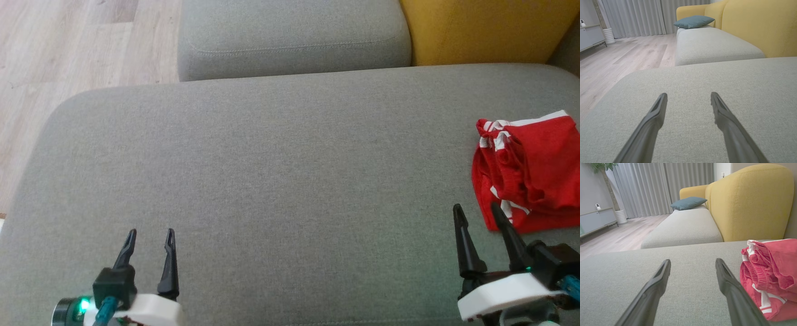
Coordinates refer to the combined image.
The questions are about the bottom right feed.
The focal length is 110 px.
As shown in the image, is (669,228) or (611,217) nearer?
(669,228)

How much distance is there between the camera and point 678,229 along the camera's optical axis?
0.807 metres

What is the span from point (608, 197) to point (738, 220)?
3819 millimetres

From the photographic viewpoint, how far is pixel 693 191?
9.036 feet

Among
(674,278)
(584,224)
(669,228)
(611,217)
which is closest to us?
(674,278)

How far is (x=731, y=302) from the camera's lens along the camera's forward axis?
2.72 inches

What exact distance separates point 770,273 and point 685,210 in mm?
1482

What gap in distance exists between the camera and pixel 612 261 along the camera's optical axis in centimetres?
48.3

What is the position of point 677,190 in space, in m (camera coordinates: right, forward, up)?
(-0.331, 3.597, 1.677)

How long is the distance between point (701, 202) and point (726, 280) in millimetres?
1852

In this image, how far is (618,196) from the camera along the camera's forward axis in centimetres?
364.5

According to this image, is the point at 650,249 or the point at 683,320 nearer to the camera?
the point at 683,320

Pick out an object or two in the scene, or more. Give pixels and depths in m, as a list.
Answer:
- cabinet (596, 218): 2.414 m
- teal pillow (688, 202): 1.758 m

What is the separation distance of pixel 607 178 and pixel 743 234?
3.817 m

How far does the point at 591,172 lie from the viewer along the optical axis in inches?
108.80

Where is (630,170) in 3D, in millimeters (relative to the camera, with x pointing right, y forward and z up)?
(-1750, 3479, 2204)

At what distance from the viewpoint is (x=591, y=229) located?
226.7 cm

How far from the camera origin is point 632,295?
0.922ft
